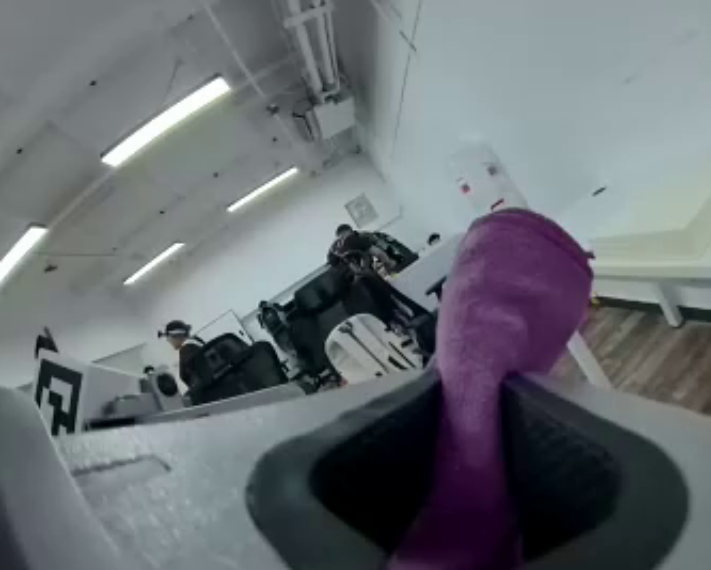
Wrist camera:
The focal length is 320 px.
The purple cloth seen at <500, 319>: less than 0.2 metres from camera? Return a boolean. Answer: True
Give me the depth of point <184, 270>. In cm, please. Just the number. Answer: 572
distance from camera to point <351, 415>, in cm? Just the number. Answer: 9
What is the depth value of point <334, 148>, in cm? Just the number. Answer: 508
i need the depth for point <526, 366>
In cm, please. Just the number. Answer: 10
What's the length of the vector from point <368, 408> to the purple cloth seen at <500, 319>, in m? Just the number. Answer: 0.05
